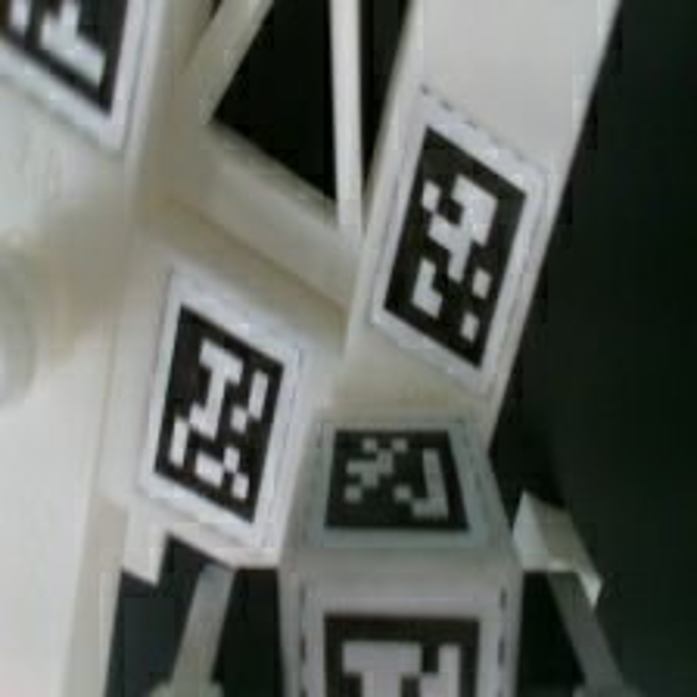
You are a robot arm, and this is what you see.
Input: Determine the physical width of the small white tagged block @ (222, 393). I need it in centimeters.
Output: 2.5 centimeters.
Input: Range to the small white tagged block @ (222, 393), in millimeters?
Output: 90 millimeters.
